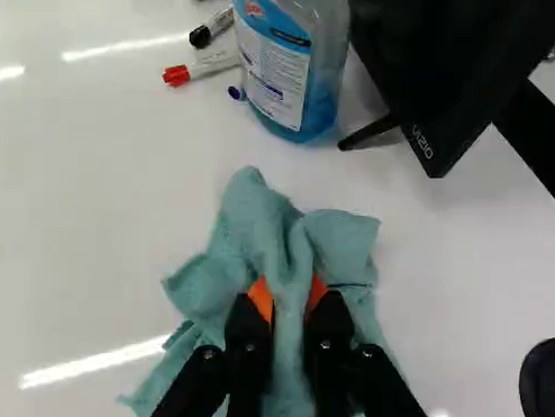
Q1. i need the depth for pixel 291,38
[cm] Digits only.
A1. 20

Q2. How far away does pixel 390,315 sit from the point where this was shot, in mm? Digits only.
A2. 199

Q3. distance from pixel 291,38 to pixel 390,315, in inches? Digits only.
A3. 9

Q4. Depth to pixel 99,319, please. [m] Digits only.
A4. 0.20

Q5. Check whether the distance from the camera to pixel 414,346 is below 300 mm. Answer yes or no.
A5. yes

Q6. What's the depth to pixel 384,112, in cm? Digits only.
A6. 31

